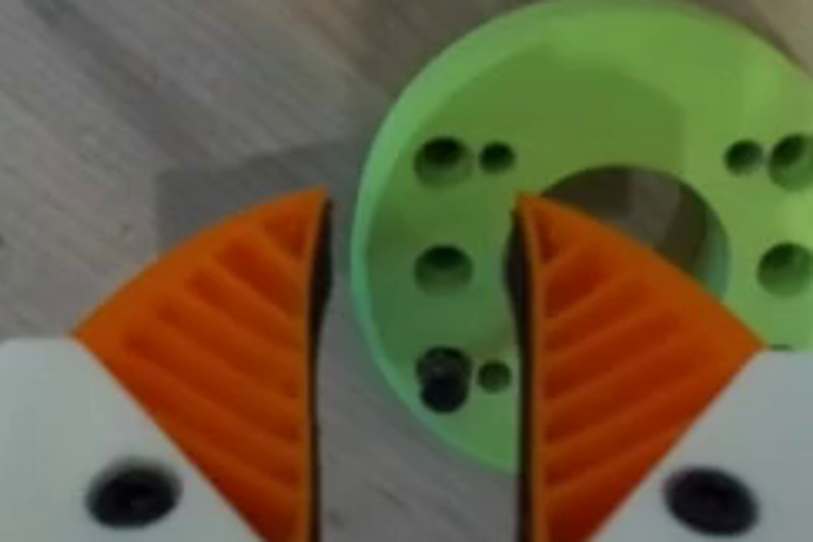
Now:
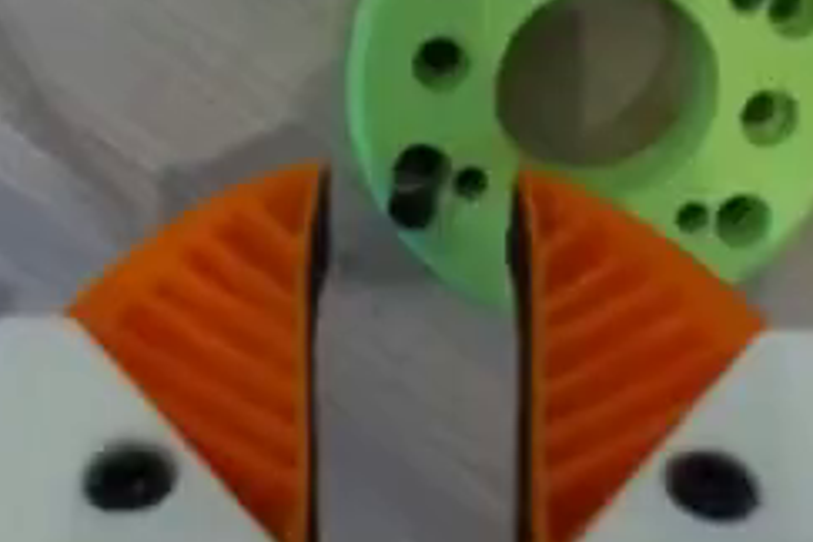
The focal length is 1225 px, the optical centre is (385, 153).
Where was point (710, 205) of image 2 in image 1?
hidden
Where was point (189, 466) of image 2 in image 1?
on the gripper
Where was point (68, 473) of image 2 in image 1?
on the gripper
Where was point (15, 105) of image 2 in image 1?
hidden
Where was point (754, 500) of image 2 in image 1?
on the gripper
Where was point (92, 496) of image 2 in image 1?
on the gripper
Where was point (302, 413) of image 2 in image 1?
on the gripper
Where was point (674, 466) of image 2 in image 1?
on the gripper
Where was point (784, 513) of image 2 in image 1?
on the gripper
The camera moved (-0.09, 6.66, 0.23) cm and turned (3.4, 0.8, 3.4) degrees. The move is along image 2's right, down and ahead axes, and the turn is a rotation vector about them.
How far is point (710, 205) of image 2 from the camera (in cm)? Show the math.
In image 1: hidden, so can't triangulate
Estimated depth ≈ 21.4 cm
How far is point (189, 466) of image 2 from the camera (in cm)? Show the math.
In image 1: it moves with the camera, so can't triangulate
Estimated depth ≈ 14.0 cm
